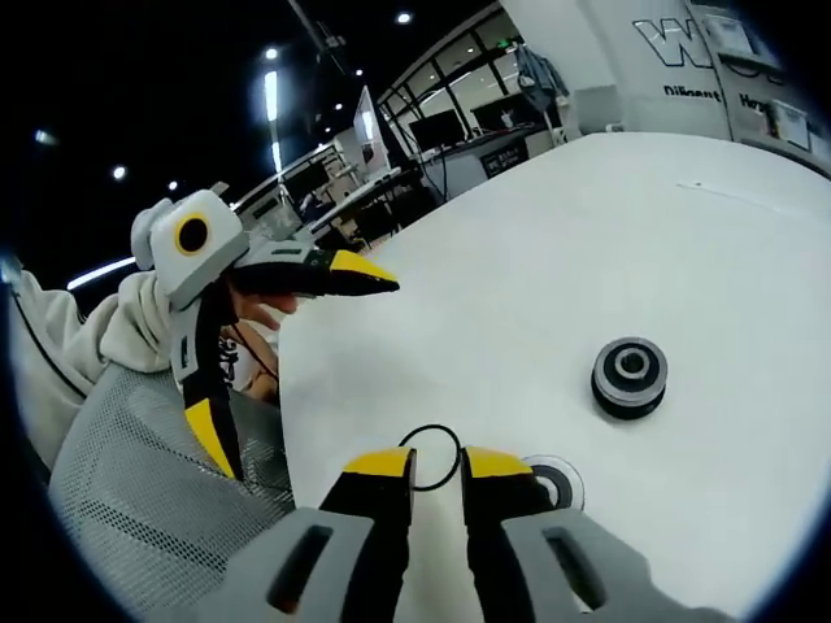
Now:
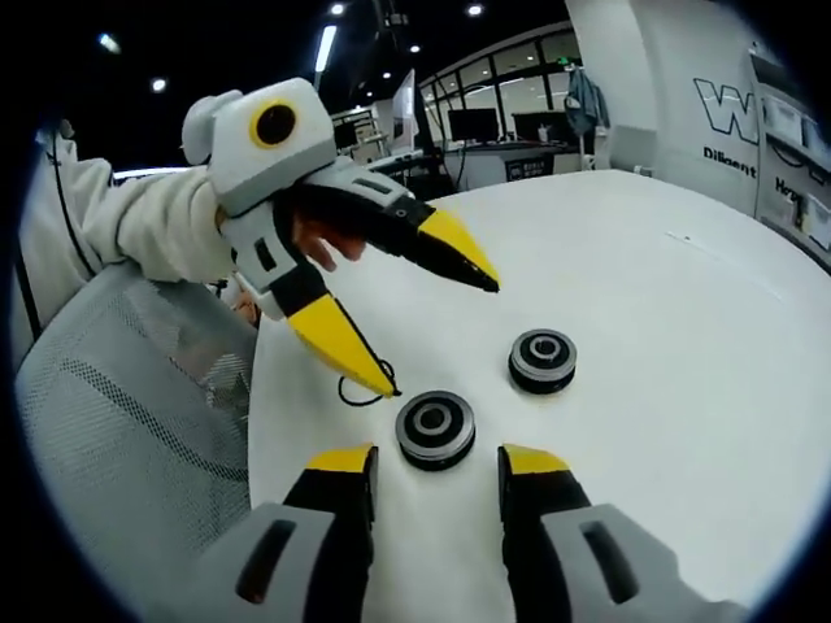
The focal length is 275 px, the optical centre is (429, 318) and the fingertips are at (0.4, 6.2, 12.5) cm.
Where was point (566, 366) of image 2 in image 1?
[658, 384]
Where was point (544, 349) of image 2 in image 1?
[631, 366]
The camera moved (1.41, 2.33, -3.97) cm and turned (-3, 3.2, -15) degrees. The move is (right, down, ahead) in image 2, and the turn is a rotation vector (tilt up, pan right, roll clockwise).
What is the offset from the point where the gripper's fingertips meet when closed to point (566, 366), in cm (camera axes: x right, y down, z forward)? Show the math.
Match in image 1: (658, 384)
Lens distortion: too large to triangulate
Depth ~ 14.2 cm
Right of the camera ~ 7.8 cm
Down from the camera ~ 2.8 cm
Offset = (right, down, depth) - fingertips = (7.8, 2.8, 14.2) - (0.4, 6.2, 12.5) = (7.4, -3.4, 1.7) cm
Between the fingers? no
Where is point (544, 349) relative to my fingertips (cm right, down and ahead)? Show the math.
Match in image 1: (631, 366)
Lens distortion: too large to triangulate
Depth ~ 15.6 cm
Right of the camera ~ 7.0 cm
Down from the camera ~ 1.9 cm
Offset = (right, down, depth) - fingertips = (7.0, 1.9, 15.6) - (0.4, 6.2, 12.5) = (6.6, -4.3, 3.1) cm
Between the fingers? no
